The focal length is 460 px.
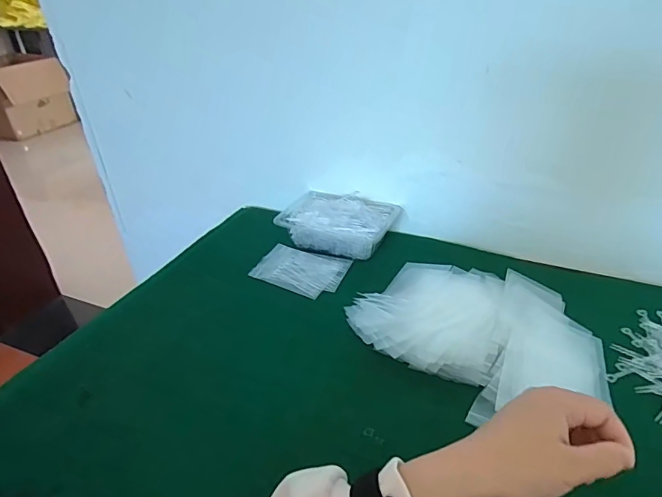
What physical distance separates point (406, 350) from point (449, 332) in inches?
2.16

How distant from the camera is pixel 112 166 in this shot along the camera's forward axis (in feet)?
3.192

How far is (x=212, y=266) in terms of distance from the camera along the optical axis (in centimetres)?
72.6

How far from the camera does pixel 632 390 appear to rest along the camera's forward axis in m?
0.485

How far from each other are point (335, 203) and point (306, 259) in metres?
0.112

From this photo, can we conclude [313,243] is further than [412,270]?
Yes

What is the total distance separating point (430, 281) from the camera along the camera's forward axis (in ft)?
2.014

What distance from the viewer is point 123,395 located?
1.972 feet

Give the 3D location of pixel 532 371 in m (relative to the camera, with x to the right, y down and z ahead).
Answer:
(0.216, 0.132, 0.484)

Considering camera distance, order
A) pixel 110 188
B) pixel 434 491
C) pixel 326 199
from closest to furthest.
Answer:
pixel 434 491 < pixel 326 199 < pixel 110 188

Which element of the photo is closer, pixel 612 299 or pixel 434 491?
pixel 434 491

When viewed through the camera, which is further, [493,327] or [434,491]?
[493,327]

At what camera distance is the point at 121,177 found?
0.985 meters

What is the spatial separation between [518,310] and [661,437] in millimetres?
186

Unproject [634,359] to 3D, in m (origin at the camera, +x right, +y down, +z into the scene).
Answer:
(0.351, 0.128, 0.515)

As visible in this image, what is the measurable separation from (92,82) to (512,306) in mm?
819

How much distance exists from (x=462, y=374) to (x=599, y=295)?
0.266 m

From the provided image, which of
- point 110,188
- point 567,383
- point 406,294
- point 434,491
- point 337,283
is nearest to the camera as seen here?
point 434,491

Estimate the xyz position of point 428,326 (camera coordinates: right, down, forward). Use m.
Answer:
(0.116, 0.092, 0.545)

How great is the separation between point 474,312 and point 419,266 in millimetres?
122

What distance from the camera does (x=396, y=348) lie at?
0.528m

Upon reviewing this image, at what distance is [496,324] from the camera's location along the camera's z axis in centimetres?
53.6

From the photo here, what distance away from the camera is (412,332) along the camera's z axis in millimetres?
543
